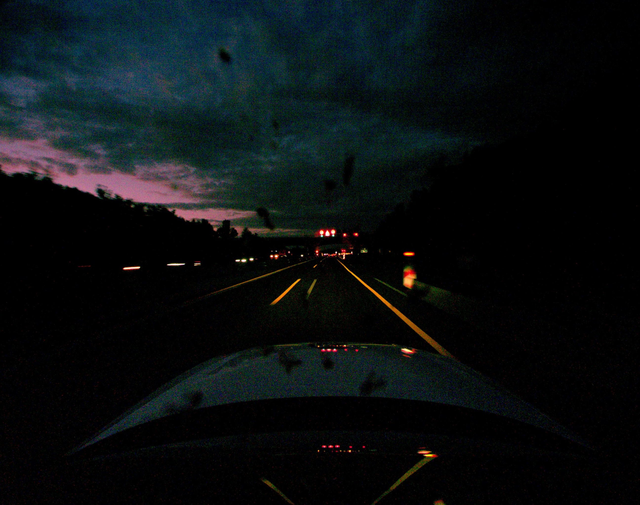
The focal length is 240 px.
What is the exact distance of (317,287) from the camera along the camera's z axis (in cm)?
1061

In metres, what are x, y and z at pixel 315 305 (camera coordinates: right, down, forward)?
(-0.25, 1.56, 6.92)

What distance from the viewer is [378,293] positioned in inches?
344

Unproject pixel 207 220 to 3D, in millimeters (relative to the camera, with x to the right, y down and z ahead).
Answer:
(-38658, -10051, 78761)

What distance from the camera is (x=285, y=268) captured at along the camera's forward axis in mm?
24931

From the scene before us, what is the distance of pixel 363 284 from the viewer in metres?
11.2

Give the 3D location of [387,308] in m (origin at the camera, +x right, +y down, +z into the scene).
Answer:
(1.73, 1.54, 6.53)

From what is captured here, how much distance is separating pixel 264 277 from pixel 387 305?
33.9ft

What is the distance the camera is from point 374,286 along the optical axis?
10.6 m

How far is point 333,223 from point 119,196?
52055 millimetres

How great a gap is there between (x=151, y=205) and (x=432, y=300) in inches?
2320

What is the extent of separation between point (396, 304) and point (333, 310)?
1.93m

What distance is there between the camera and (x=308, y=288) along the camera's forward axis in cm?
1053

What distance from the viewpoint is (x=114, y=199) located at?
47.5 meters

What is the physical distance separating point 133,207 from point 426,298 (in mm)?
64360

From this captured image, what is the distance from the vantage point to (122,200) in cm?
4796

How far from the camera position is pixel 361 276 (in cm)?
1546

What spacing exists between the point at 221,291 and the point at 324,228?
66.8 metres
